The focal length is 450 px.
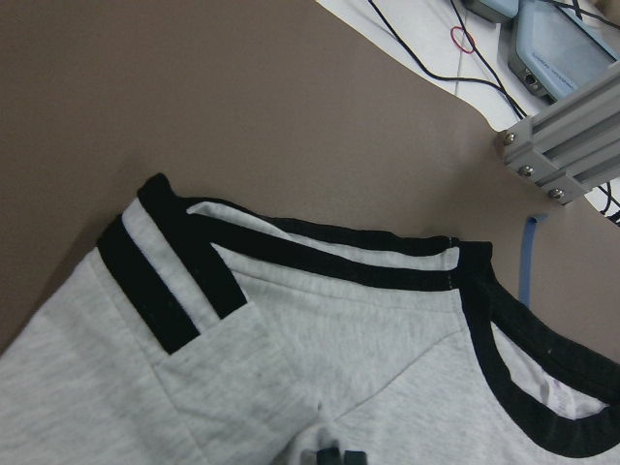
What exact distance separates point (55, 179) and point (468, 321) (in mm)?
211

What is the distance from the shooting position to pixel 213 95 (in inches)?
8.72

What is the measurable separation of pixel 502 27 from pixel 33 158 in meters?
0.66

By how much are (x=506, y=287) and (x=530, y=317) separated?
0.02 m

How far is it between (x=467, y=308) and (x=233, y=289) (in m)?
0.14

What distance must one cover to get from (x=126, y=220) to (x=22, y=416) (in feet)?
0.23

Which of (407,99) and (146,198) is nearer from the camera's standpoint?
(146,198)

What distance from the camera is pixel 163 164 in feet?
0.64

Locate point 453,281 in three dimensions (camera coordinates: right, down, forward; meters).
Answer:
(0.080, 0.026, 0.253)

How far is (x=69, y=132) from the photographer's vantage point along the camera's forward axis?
180 mm

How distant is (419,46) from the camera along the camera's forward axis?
52.4cm

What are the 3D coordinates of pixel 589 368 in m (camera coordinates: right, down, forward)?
(0.180, 0.086, 0.289)

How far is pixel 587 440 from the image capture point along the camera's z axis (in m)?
0.26

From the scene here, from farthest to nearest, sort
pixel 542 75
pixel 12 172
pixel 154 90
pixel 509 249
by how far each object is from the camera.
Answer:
pixel 542 75
pixel 509 249
pixel 154 90
pixel 12 172

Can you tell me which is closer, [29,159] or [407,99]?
[29,159]

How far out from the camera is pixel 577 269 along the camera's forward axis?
0.33 meters

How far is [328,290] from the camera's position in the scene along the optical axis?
0.698 feet

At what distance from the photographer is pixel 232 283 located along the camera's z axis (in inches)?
6.74

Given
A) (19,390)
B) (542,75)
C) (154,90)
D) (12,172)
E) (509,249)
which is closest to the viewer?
(19,390)

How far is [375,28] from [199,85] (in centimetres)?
34.1

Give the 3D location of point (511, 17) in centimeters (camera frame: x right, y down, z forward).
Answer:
(27.5, -29.9, 61.7)

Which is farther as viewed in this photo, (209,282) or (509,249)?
(509,249)

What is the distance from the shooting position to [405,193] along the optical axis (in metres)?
0.27
